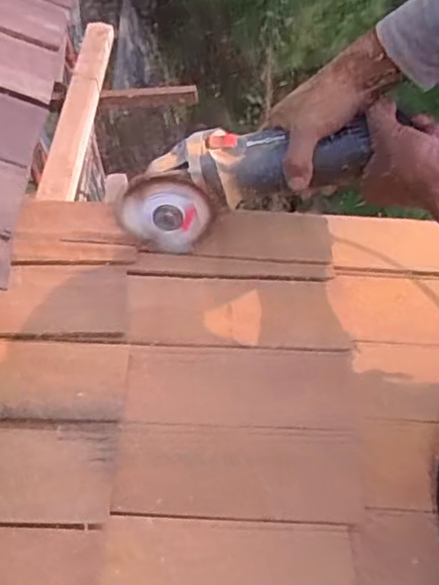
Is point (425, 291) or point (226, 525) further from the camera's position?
point (425, 291)

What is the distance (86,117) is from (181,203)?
88.57 inches

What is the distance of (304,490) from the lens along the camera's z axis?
0.528 metres

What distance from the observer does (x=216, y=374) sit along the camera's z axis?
22.97 inches

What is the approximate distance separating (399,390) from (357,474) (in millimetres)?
96

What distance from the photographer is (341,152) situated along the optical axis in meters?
0.600

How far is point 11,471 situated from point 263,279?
11.97 inches

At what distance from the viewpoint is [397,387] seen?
59.5cm

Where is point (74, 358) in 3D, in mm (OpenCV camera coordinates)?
(-133, 61, 577)

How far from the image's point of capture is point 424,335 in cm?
62.8

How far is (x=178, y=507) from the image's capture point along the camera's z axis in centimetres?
51.2

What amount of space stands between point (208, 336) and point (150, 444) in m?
0.122

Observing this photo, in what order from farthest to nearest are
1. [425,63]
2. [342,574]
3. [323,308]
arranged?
1. [323,308]
2. [425,63]
3. [342,574]

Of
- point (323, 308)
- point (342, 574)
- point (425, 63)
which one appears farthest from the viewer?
point (323, 308)

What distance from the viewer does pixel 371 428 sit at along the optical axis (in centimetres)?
57.0

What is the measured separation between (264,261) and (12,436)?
30.6 centimetres

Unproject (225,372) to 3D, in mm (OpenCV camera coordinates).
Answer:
(5, 75, 586)

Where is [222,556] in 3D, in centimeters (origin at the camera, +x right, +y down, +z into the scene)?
(0.1, 20.8, 49.5)

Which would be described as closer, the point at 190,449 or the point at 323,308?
the point at 190,449

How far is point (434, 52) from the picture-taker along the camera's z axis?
0.545 m

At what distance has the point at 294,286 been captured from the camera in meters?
0.649

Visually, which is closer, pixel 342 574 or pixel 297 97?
pixel 342 574

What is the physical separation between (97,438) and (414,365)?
0.302 m
